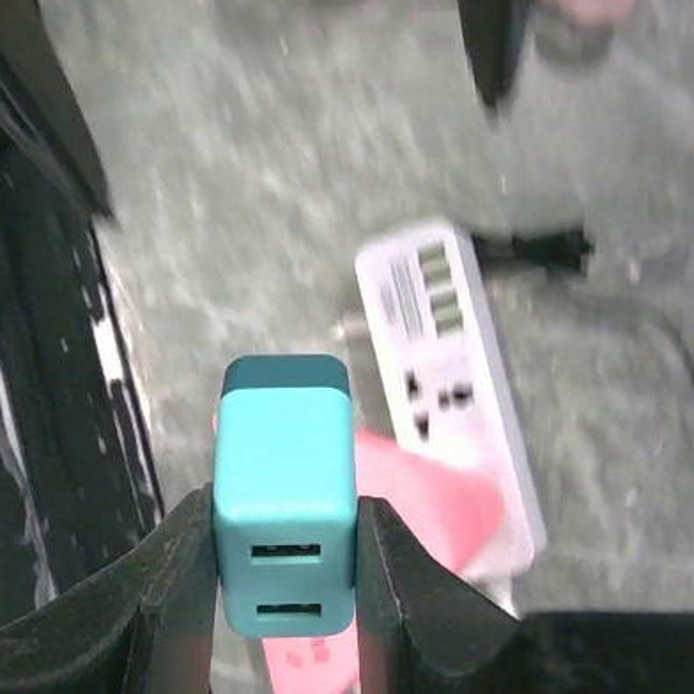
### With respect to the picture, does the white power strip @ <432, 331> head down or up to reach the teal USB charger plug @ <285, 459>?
down

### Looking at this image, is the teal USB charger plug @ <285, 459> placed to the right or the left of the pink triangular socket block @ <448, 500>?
left

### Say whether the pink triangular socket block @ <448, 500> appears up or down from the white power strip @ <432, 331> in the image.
down

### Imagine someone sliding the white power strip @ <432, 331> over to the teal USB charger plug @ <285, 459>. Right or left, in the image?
left

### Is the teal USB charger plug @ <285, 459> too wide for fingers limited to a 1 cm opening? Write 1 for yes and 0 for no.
1

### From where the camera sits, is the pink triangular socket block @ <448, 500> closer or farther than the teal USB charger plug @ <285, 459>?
farther

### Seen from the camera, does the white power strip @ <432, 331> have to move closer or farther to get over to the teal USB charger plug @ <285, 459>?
closer

